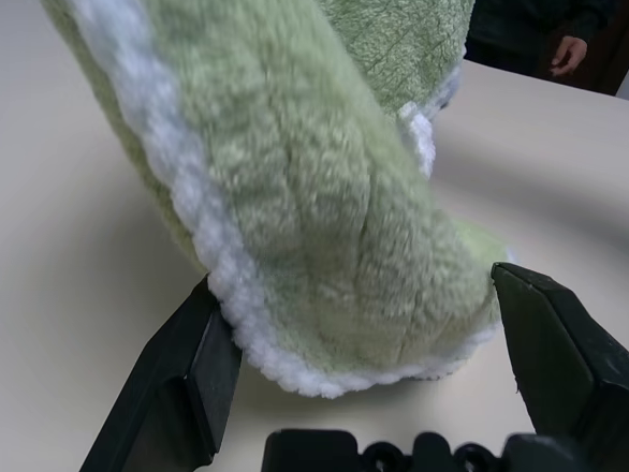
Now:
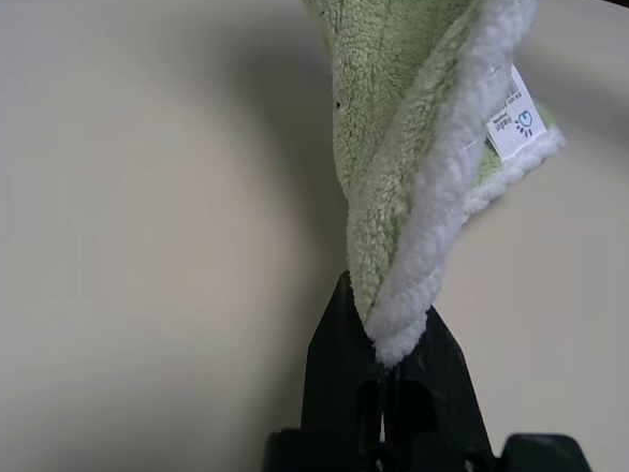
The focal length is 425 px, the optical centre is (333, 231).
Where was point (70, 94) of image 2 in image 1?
[80, 198]
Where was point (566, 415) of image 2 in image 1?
[441, 417]
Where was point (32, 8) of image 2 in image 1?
[54, 132]
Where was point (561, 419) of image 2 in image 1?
[437, 420]
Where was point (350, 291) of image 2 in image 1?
on the gripper
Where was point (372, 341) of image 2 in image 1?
on the gripper
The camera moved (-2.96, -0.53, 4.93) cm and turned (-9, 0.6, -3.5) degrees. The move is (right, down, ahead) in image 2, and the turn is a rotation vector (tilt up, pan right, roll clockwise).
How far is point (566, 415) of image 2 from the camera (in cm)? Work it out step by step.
In image 1: (441, 417)
Lens distortion: small
With the camera's turn undone = (441, 417) rotated by (9, -0.6, 3.5) degrees = (422, 347)
Parallax in x = 422 - 566 = -144 px
Pixels from centre = 422 - 333 = 89 px
Depth = (focal length * move right - pixels from centre * move ahead) / parallax = (425 * (-2.96) - 89 * 4.93) / (-144) = (-1258 - 438.77) / (-144) = -1696.77 / (-144) = 11.8 cm
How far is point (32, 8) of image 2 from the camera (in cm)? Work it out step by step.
In image 1: (54, 132)
Lens distortion: small
With the camera's turn undone = (54, 132) rotated by (9, -0.6, 3.5) degrees = (41, 39)
Parallax in y = 39 - 8 = 31 px
Pixels from centre = 39 - 231 = -192 px
Depth = (focal length * move down - pixels from centre * move ahead) / parallax = (425 * (-0.53) - (-192) * 4.93) / 31 = (-225.25 - (-946.56)) / 31 = 721.31 / 31 = 23.3 cm
